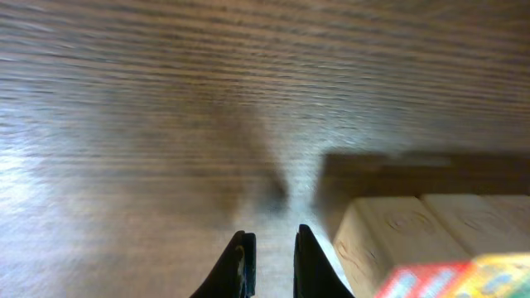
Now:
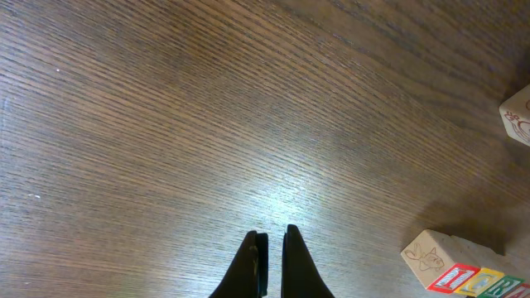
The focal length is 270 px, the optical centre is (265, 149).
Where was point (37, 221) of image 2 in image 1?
out of view
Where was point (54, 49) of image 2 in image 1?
out of view
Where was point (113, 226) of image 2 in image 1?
out of view
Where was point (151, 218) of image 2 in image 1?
out of view
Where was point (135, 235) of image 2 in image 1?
out of view
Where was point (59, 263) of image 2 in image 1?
out of view
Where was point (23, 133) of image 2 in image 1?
out of view
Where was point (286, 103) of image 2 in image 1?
out of view
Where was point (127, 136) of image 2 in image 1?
out of view
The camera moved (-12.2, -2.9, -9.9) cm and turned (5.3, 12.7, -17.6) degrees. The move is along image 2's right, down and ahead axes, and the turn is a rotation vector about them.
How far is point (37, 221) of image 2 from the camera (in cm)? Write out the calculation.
Match in image 1: out of view, so can't triangulate
Depth: about 13.4 cm
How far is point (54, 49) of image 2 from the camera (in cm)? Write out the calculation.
Match in image 1: out of view, so can't triangulate
Depth: about 9.8 cm
